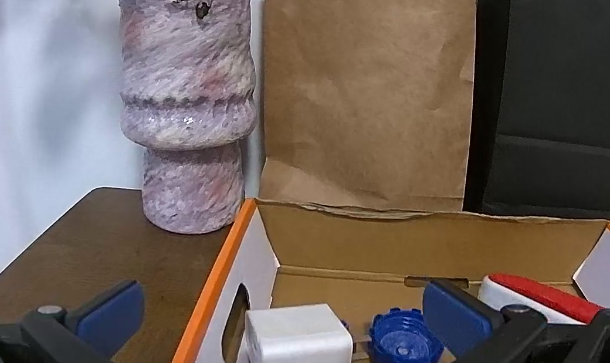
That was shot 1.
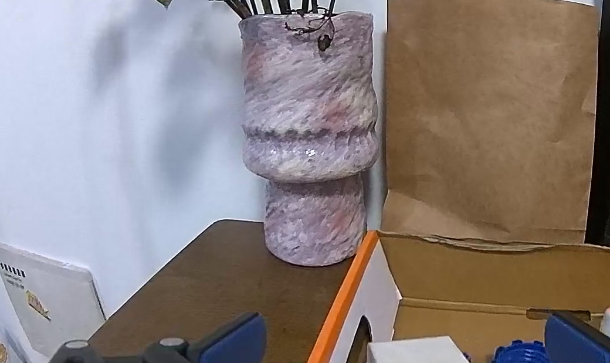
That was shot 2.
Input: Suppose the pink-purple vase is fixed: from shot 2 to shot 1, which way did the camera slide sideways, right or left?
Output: right
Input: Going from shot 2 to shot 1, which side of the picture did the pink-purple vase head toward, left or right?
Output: left
